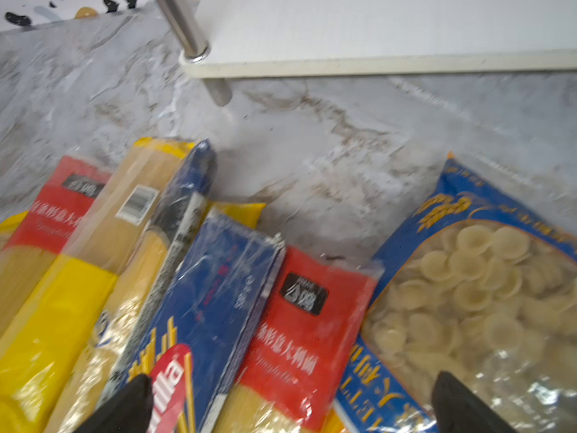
> If the dark-blue pack at (555, 327) and the red spaghetti pack at (281, 395) were both pushed leftward across the camera's view, which of the dark-blue pack at (555, 327) or the red spaghetti pack at (281, 395) would be in the lead?
[a] the red spaghetti pack
[b] the dark-blue pack
[a] the red spaghetti pack
> Would shifting the red spaghetti pack at (281, 395) to the left, in the camera's view, reduce its clearance from the dark-blue pack at (555, 327)?
[a] yes
[b] no
[b] no
> If the items were listed from top to bottom as they appear in the image, would the red spaghetti pack at (281, 395) come before the dark-blue pack at (555, 327)?
[a] yes
[b] no
[b] no
